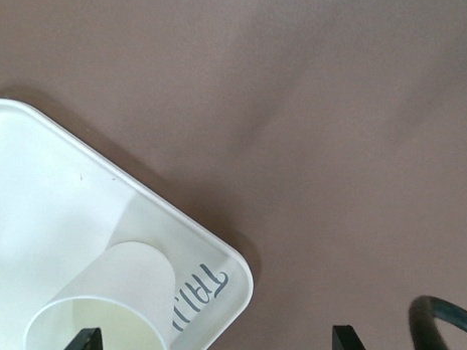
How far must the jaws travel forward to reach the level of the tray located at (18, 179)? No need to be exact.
Around 10 centimetres
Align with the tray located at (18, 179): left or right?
Left
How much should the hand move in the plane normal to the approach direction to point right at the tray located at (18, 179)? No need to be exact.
Left 14 centimetres, up 6 centimetres
